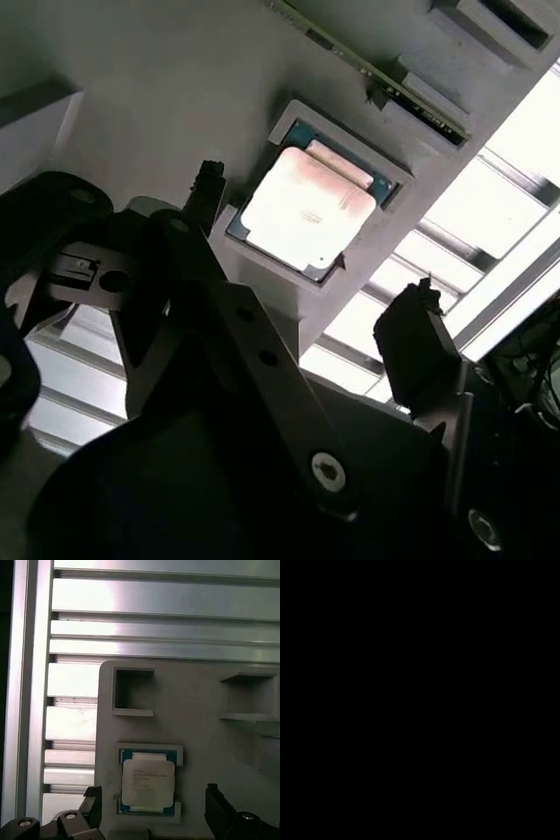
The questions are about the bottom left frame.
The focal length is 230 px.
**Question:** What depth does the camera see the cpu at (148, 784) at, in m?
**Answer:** 0.188 m

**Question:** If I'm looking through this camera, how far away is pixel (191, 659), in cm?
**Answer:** 21.5 cm

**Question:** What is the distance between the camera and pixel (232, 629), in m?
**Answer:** 0.216 m

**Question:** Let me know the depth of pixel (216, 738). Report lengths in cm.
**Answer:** 20.5 cm

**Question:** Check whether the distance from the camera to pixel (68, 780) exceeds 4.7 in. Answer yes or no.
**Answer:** Yes

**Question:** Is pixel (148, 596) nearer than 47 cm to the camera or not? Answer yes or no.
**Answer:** Yes

